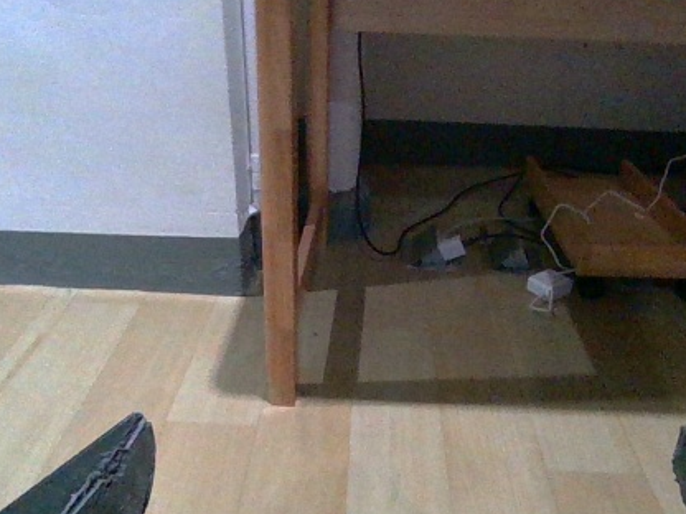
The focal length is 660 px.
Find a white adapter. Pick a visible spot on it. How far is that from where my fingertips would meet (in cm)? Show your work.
Where the fingertips would meet: pixel (413, 444), depth ~ 10.2 cm
White adapter: pixel (548, 284), depth ~ 108.9 cm
Ahead = object depth - fingertip depth = 108.9 - 10.2 = 98.7 cm
Right of the fingertips ~ 31.0 cm
Down from the fingertips ~ -5.7 cm
Straight-line distance = sqrt(ahead**2 + right**2 + down**2) = sqrt(98.7**2 + 31.0**2 + (-5.7)**2) = 103.6 cm
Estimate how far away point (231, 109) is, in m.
1.050
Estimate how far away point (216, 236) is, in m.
1.149
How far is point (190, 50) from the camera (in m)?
0.999
